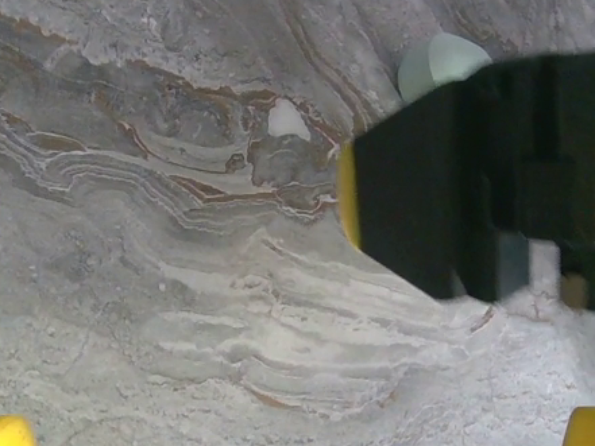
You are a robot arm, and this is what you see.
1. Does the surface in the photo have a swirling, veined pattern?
Yes, it has swirling veins and bands running across it.
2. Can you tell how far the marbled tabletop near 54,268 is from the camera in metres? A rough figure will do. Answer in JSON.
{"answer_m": 0.16}
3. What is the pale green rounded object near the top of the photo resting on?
It is resting on the grey marbled surface.
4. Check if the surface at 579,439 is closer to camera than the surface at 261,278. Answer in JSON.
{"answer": true}
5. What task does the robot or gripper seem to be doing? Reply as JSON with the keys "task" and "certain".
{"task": "possibly reaching for or moving near a pale green rounded object on a marbled surface", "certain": false}
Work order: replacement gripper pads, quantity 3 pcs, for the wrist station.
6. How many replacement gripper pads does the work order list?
3 pcs
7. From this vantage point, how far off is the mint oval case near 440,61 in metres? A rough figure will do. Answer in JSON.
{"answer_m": 0.26}
